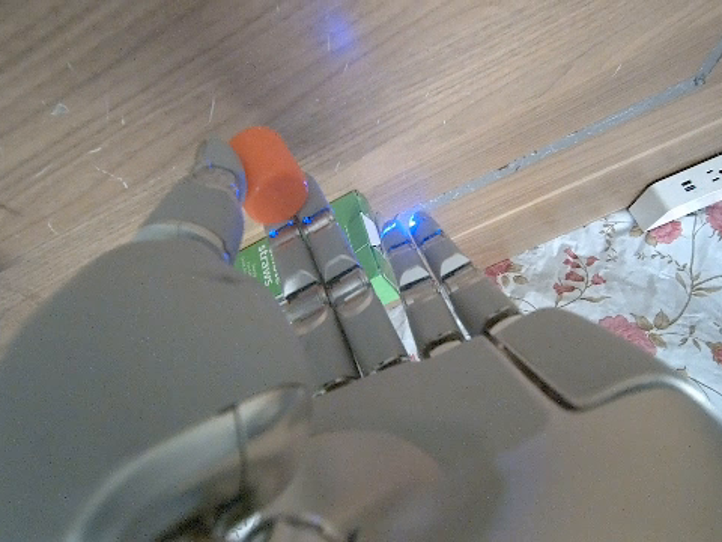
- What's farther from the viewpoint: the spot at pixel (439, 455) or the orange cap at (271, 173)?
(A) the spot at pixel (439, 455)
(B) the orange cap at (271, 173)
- (B) the orange cap at (271, 173)
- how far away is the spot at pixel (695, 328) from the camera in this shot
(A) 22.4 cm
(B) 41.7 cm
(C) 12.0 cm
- (B) 41.7 cm
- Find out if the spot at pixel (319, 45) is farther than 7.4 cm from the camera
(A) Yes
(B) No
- (A) Yes
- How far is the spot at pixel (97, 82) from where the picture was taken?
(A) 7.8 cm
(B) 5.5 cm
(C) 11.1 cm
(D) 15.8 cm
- (D) 15.8 cm
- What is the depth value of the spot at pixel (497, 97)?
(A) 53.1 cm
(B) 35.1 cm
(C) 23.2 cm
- (C) 23.2 cm
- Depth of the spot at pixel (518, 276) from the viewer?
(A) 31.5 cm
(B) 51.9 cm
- (B) 51.9 cm
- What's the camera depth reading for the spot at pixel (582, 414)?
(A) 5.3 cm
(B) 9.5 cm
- (A) 5.3 cm
